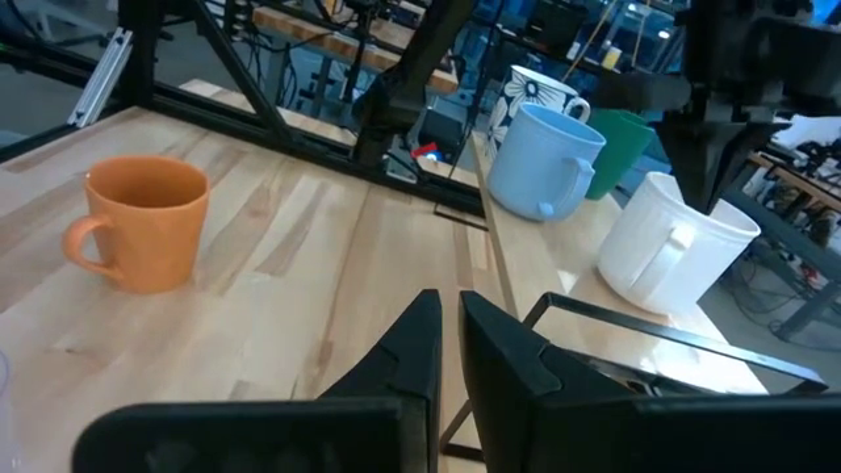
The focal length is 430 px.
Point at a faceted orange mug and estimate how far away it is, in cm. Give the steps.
Pixel: (147, 191)
Edges: (119, 286), (152, 156)
Size in pixels = sqrt((152 - 119)^2 + (286 - 156)^2) = 134 px
True size ≈ 11.5 cm
Depth = focal length * true size / size in pixels = 430 * 11.5 / 134 = 36.9 cm
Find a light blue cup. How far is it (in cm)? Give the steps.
Pixel: (542, 170)
Edges: (502, 146), (588, 186)
Size in pixels = sqrt((588 - 502)^2 + (186 - 146)^2) = 95 px
True size ≈ 8.7 cm
Depth = focal length * true size / size in pixels = 430 * 8.7 / 95 = 39.4 cm
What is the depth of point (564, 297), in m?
0.249
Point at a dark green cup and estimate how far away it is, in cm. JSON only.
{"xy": [623, 129], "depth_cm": 47.1}
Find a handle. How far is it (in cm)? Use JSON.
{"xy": [666, 258], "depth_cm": 29.8}
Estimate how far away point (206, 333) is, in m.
0.361
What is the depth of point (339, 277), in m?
0.476
